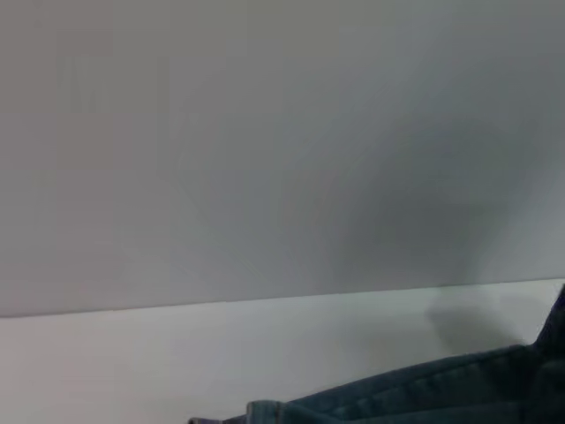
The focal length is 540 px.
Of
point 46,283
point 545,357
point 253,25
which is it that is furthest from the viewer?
point 545,357

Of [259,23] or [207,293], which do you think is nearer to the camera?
[259,23]

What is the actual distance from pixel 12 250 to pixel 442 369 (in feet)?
0.891

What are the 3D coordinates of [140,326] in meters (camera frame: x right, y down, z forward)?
(-0.083, 0.069, 0.332)

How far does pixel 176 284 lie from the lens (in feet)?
1.117

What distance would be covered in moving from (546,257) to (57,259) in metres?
0.405

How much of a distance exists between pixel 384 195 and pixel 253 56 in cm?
13.9

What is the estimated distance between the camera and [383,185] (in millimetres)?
344

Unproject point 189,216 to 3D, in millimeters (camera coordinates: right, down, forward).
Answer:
(-50, 1, 308)

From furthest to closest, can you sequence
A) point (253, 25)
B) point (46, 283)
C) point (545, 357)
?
point (545, 357) → point (46, 283) → point (253, 25)

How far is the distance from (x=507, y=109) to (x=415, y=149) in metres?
0.063

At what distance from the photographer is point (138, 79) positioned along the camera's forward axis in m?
0.245

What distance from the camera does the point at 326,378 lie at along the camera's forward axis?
336 mm

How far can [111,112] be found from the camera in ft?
0.825

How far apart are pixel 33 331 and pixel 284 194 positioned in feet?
0.535

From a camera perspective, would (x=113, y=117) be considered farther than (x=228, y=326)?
No

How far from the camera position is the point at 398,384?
1.105 feet

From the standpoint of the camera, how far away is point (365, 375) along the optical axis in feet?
1.138

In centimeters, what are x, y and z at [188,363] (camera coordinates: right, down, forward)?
(-5.2, 8.8, 31.7)

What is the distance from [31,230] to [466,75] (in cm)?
25.1

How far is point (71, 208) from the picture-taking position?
0.912ft

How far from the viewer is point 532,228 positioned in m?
0.441

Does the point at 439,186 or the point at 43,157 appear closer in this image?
the point at 43,157
